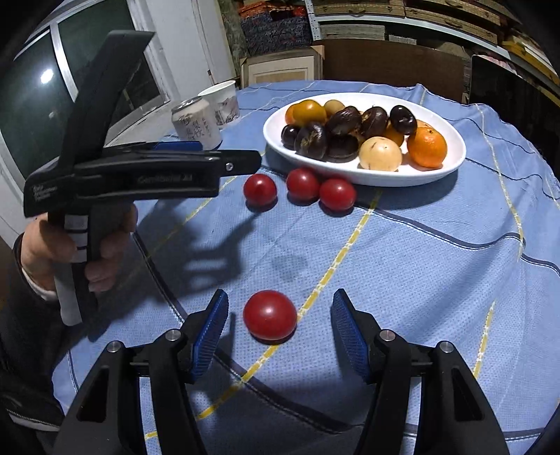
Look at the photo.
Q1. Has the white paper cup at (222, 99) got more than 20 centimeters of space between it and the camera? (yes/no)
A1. yes

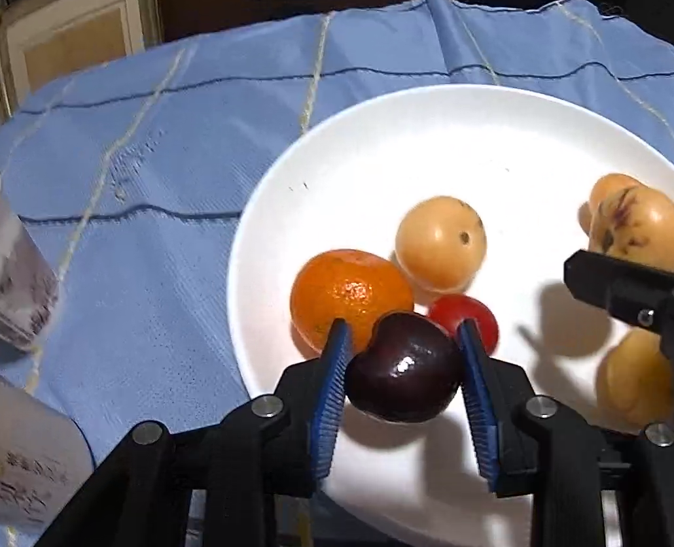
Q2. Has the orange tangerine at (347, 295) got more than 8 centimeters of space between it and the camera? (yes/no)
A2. yes

